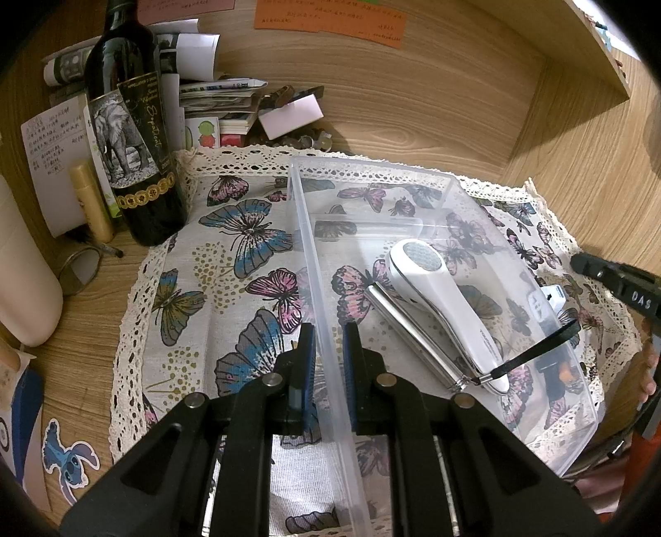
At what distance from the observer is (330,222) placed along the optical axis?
0.250 m

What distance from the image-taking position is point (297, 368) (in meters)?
0.085

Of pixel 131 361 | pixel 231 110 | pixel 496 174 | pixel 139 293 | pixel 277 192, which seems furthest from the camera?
pixel 496 174

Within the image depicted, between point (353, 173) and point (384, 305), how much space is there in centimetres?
11.1

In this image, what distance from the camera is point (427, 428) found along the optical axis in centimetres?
5.5

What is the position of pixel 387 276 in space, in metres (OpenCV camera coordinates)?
(0.049, 0.009, 0.216)

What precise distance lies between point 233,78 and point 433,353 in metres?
0.373

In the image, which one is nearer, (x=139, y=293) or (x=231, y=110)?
(x=139, y=293)

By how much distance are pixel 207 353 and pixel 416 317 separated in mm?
153

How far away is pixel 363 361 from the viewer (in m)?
0.089

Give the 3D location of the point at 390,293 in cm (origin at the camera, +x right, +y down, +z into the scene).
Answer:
(4.9, 2.2, 20.2)

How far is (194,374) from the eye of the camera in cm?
13.4

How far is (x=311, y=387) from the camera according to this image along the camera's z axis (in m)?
0.081

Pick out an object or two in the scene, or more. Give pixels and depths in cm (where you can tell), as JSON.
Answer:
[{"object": "dark wine bottle", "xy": [132, 136], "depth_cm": 13.3}, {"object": "lip balm stick", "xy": [91, 198]}, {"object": "white bottle", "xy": [21, 281]}, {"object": "clear plastic bin", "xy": [318, 264]}, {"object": "silver bar", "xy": [413, 335], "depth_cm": 16.6}]

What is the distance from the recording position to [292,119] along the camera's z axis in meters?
0.261

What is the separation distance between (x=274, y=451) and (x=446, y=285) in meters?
0.163

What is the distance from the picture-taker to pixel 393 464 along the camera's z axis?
5.0 cm

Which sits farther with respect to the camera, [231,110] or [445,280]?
[231,110]
